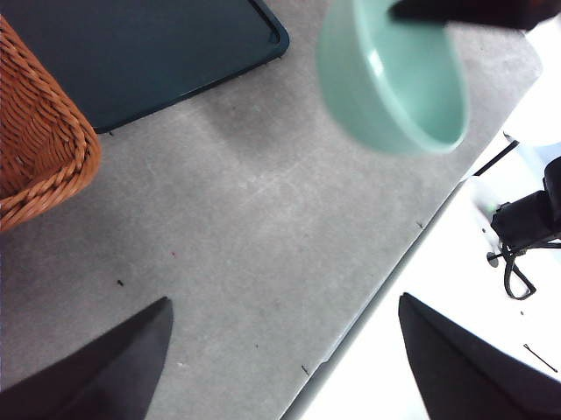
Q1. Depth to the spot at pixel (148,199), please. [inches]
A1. 12.5

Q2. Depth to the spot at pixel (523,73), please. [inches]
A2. 29.3

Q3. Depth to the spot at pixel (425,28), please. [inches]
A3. 11.4

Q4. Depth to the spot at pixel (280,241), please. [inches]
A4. 14.2

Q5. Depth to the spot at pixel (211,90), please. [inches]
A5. 15.2

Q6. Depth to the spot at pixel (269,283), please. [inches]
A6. 13.3

